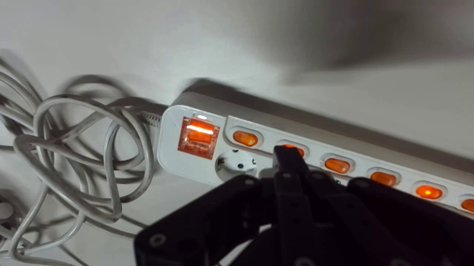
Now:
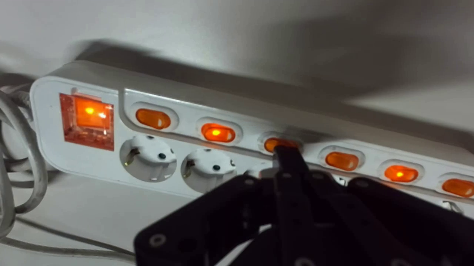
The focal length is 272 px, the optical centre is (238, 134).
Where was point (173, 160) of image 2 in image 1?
[250, 169]
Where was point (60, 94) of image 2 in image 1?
[183, 117]
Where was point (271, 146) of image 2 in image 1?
[330, 164]
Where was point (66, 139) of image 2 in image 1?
[178, 149]
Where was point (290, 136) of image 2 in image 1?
[345, 158]
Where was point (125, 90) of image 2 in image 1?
[228, 117]
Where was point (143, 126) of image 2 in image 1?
[236, 143]
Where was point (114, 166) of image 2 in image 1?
[209, 171]
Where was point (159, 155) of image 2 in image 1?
[238, 165]
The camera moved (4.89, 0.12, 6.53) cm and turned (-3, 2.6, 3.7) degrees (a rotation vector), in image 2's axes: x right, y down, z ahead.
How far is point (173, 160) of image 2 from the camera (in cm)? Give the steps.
In image 1: (250, 169)
Lens distortion: small
With the camera's turn undone = (250, 169) rotated by (3, -2.6, -3.7) degrees = (239, 154)
Shift in x = 239 - 173 = 66 px
Pixels from centre = 239 - 238 = 1 px
Depth = (focal length · move right - pixels from centre · move ahead) / shift = (272 · 4.89 - 1 · 6.53) / 66 = (1330.08 - 6.53) / 66 = 1323.55 / 66 = 20.1 cm
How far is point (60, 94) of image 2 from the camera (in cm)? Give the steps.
In image 1: (183, 117)
Lens distortion: small
With the camera's turn undone = (183, 117) rotated by (3, -2.6, -3.7) degrees = (168, 106)
Shift in x = 168 - 60 = 108 px
Pixels from centre = 168 - 238 = -70 px
Depth = (focal length · move right - pixels from centre · move ahead) / shift = (272 · 4.89 - (-70) · 6.53) / 108 = (1330.08 - (-457.1)) / 108 = 1787.18 / 108 = 16.5 cm
